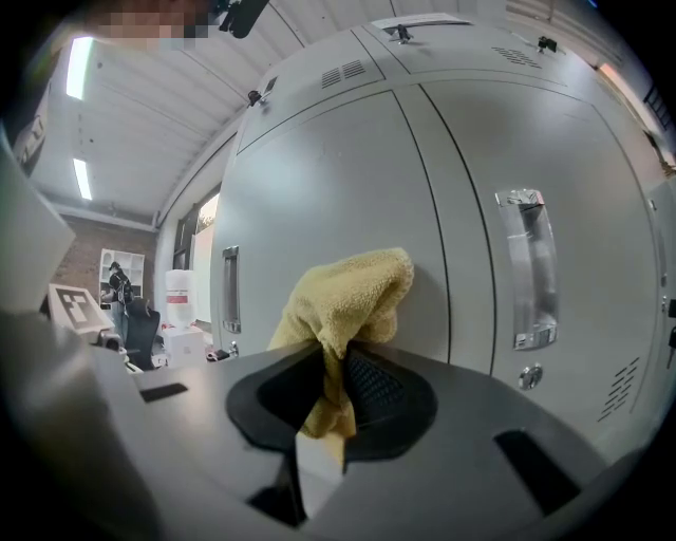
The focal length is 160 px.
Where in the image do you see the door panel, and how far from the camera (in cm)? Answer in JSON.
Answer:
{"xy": [349, 181], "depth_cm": 12.4}

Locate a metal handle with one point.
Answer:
[528,269]

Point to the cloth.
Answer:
(351, 295)

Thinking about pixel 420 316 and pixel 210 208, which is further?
pixel 210 208

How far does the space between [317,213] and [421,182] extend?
3.40 inches

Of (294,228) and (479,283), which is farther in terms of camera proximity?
(294,228)

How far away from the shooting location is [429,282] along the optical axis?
3.65 inches

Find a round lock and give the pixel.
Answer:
(530,375)

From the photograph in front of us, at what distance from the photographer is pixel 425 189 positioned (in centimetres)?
9.8

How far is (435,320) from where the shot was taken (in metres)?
0.088

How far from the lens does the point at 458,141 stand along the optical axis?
0.088m

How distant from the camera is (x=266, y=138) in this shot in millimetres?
190

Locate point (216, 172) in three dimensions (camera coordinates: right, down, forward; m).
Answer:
(-1.603, -1.213, 1.626)

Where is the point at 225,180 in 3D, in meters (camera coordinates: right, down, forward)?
(-0.196, -0.148, 0.225)

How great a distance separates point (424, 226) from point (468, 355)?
89 mm

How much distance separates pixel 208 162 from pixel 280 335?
8.123 ft

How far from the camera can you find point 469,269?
0.083m

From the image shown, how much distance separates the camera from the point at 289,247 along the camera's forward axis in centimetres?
14.2

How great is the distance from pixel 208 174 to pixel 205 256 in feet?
3.630

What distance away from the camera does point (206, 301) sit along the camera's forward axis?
1.686 m

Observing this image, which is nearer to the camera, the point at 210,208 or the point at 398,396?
the point at 398,396
